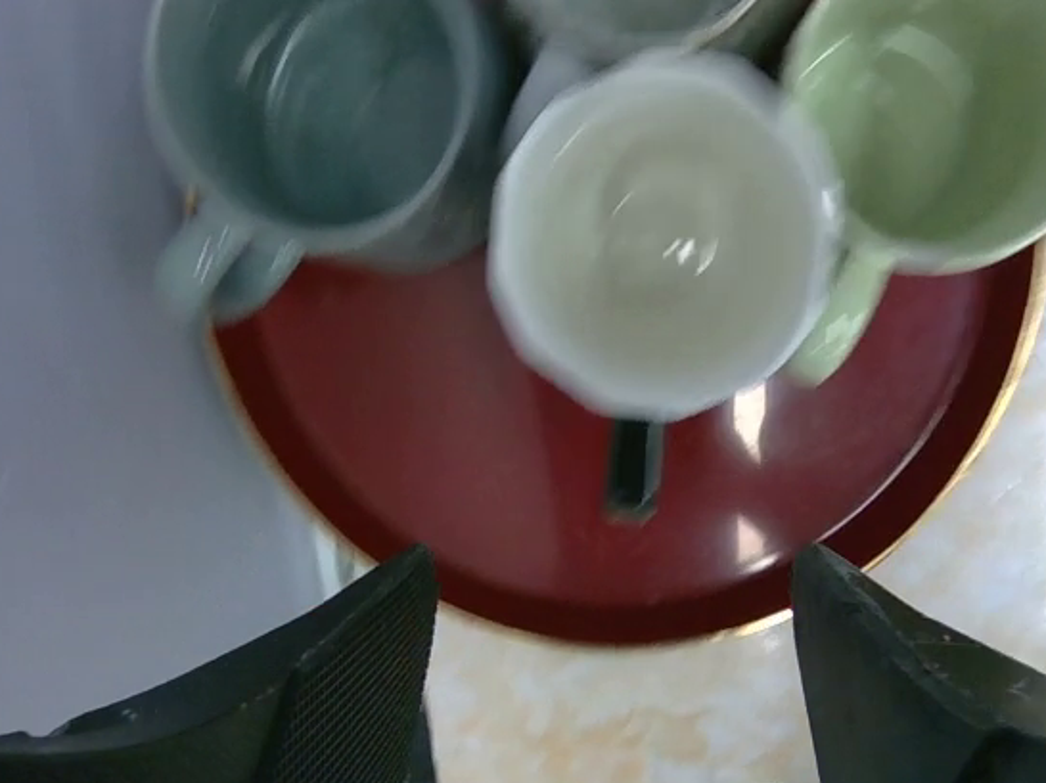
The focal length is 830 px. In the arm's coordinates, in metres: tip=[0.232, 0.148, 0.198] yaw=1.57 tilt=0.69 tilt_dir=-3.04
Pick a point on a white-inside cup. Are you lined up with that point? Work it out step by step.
White-inside cup: at (659, 230)
Spot straight below the gripper: (638, 475)
Gap right in the picture ≈ 0.005 m
Gap up in the picture ≈ 0.065 m
Picture right, in the arm's axes = (cos(yaw), sin(yaw)) = (cos(1.57), sin(1.57)) = (0.001, 1.000)
Picture up, in the arm's axes = (-sin(yaw), cos(yaw)) = (-1.000, 0.001)
Move = gap right · picture right + gap up · picture up = 0.005 · (0.001, 1.000) + 0.065 · (-1.000, 0.001) = (-0.065, 0.005) m
Goal = tip + move = (0.232, 0.148) + (-0.065, 0.005) = (0.167, 0.153) m
Length of the move = √((-0.065)² + 0.005²) = 0.065 m
Lined up (within 0.02 m)? 0.065 ≥ 0.02, so no
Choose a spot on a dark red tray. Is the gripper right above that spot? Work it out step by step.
Dark red tray: at (516, 508)
Spot straight below the gripper: (638, 475)
Gap right in the picture ≈ -0.056 m
Gap up in the picture ≈ -0.036 m
Picture right, in the arm's axes = (cos(yaw), sin(yaw)) = (cos(1.57), sin(1.57)) = (0.001, 1.000)
Picture up, in the arm's axes = (-sin(yaw), cos(yaw)) = (-1.000, 0.001)
Move = gap right · picture right + gap up · picture up = -0.056 · (0.001, 1.000) + (-0.036) · (-1.000, 0.001) = (0.036, -0.056) m
Goal = tip + move = (0.232, 0.148) + (0.036, -0.056) = (0.268, 0.092) m
Length of the move = √(0.036² + (-0.056)²) = 0.067 m
Lined up (within 0.02 m)? 0.067 ≥ 0.02, so no
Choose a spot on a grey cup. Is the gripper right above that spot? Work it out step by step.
Grey cup: at (305, 106)
Spot straight below the gripper: (638, 475)
Gap right in the picture ≈ -0.126 m
Gap up in the picture ≈ 0.117 m
Picture right, in the arm's axes = (cos(yaw), sin(yaw)) = (cos(1.57), sin(1.57)) = (0.001, 1.000)
Picture up, in the arm's axes = (-sin(yaw), cos(yaw)) = (-1.000, 0.001)
Move = gap right · picture right + gap up · picture up = -0.126 · (0.001, 1.000) + 0.117 · (-1.000, 0.001) = (-0.117, -0.126) m
Goal = tip + move = (0.232, 0.148) + (-0.117, -0.126) = (0.115, 0.022) m
Length of the move = √((-0.117)² + (-0.126)²) = 0.172 m
Lined up (within 0.02 m)? 0.172 ≥ 0.02, so no
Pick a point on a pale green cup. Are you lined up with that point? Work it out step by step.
Pale green cup: at (947, 106)
Spot straight below the gripper: (638, 475)
Gap right in the picture ≈ 0.101 m
Gap up in the picture ≈ 0.114 m
Picture right, in the arm's axes = (cos(yaw), sin(yaw)) = (cos(1.57), sin(1.57)) = (0.001, 1.000)
Picture up, in the arm's axes = (-sin(yaw), cos(yaw)) = (-1.000, 0.001)
Move = gap right · picture right + gap up · picture up = 0.101 · (0.001, 1.000) + 0.114 · (-1.000, 0.001) = (-0.114, 0.101) m
Goal = tip + move = (0.232, 0.148) + (-0.114, 0.101) = (0.118, 0.249) m
Length of the move = √((-0.114)² + 0.101²) = 0.152 m
Lined up (within 0.02 m)? 0.152 ≥ 0.02, so no
